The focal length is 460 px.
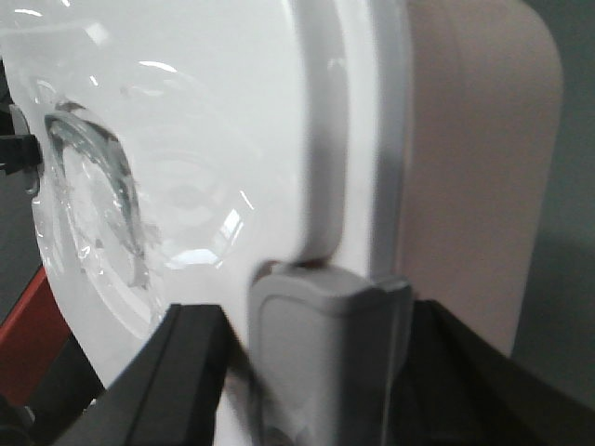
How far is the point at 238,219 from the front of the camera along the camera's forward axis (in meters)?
0.102

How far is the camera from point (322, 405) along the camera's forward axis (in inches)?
3.37

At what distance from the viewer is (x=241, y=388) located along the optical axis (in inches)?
4.37

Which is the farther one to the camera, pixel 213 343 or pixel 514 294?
pixel 514 294

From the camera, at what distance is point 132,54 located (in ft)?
0.378

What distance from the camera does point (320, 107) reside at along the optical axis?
79mm

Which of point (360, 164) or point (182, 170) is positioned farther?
point (182, 170)

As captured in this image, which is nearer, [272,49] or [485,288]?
[272,49]

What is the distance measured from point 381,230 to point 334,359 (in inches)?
0.96

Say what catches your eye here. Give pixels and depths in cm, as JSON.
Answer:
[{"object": "matching grey latch", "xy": [324, 353], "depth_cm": 8.0}, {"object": "bin", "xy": [474, 167], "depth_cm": 9.9}]

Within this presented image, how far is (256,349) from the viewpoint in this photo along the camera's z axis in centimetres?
9.7

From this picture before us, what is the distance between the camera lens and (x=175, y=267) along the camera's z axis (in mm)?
123

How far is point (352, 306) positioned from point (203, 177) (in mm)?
51

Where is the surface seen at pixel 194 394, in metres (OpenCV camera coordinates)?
(-0.017, 0.030, 0.074)

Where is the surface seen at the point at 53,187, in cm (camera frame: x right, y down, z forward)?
(-12.8, -1.0, 24.3)

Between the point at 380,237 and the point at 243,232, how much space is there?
0.103 feet

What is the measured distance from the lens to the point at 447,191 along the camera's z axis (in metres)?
0.095

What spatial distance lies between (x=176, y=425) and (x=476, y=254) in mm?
78
